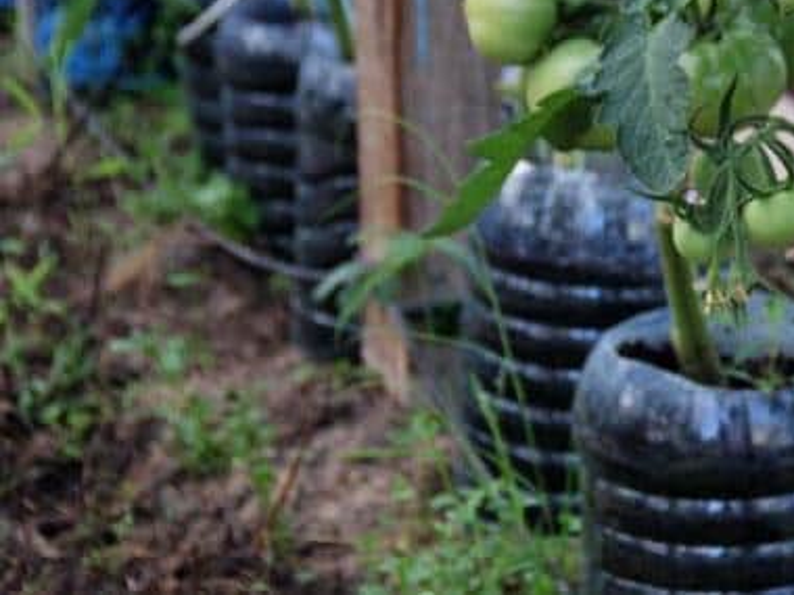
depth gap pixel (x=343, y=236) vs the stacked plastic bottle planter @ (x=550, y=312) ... 0.5 meters
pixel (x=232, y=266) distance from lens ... 2.9 meters
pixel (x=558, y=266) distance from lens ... 2.1 meters
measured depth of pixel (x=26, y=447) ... 2.3 meters
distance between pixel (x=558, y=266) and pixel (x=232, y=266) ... 0.9 meters
